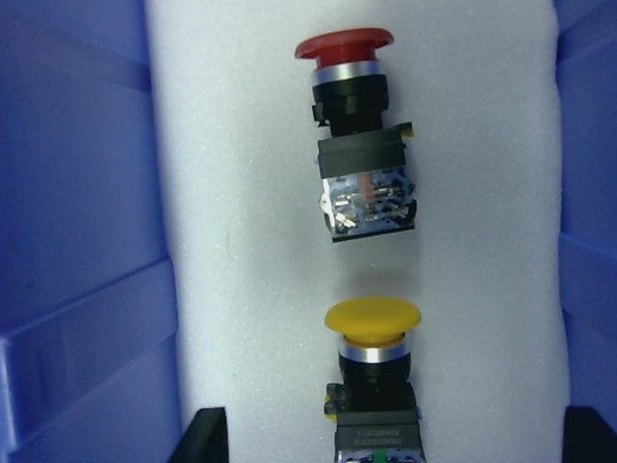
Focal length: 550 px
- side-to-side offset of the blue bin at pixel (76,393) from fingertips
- 9.9cm left
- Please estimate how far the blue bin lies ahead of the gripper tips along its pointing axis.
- 0.8cm
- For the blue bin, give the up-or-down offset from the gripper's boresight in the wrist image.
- 0.3cm up
